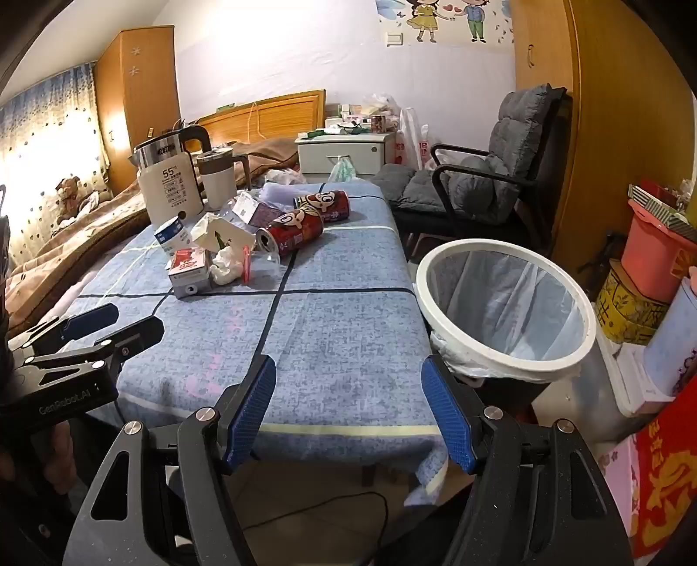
1. distance camera the crumpled tissue at x=228, y=265
Give it in centimeters.
29.7
2. distance camera the pink milk carton at x=188, y=265
Give it in centimeters.
29.1
3. distance camera the white-rimmed trash bin at x=503, y=305
Give it in centimeters.
38.1
4. distance camera pixel x=292, y=290
Give it in centimeters.
29.5
5. distance camera pixel x=482, y=86
Give it in centimeters.
94.0
